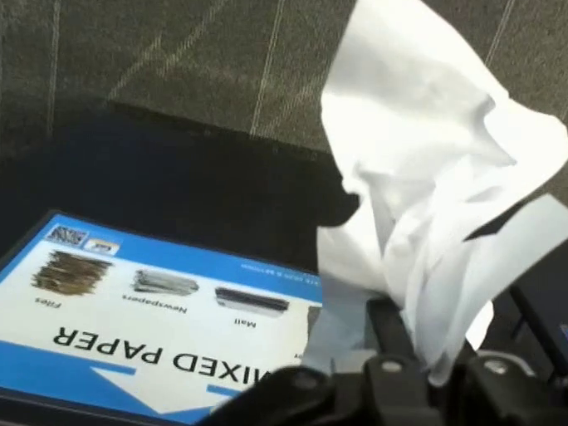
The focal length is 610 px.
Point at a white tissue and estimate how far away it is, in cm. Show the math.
Pixel: (445, 150)
Edge pixels: (437, 383), (460, 37)
Size in pixels = sqrt((460 - 437)^2 + (383 - 37)^2) = 347 px
Physical size: about 9.1 cm
Distance from the camera = focal length * physical size / size in pixels = 610 * 9.1 / 347 = 16.0 cm
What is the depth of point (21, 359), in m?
0.360
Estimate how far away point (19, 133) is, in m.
0.936
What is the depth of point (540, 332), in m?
0.576
